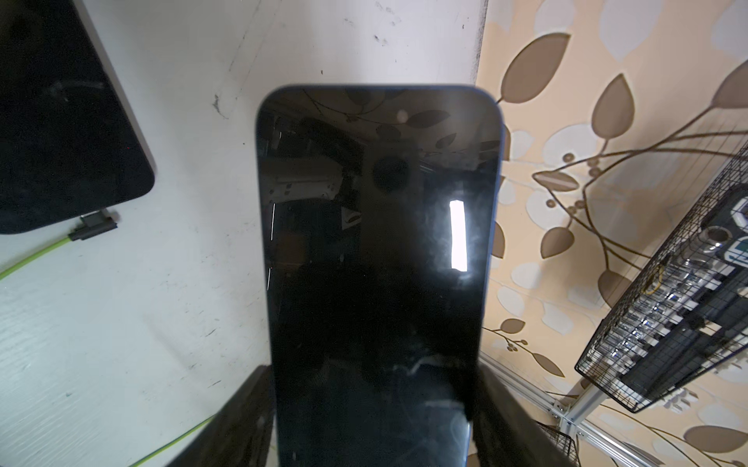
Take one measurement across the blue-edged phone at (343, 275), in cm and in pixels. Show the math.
Physical size ≈ 7.2 cm
Edge pixels: (264, 275), (487, 275)
Size in the image = 487 − 264 = 223 px
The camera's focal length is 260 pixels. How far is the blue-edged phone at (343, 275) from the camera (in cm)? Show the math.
Distance from the camera = focal length × physical size ÷ size in the image = 260 × 7.2 ÷ 223 = 8.4 cm
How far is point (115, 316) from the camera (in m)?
0.176
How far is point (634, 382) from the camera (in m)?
0.395
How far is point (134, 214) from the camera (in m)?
0.165
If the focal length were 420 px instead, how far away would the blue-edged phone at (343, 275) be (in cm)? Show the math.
Distance from the camera = focal length × physical size ÷ size in the image = 420 × 7.2 ÷ 223 = 13.6 cm
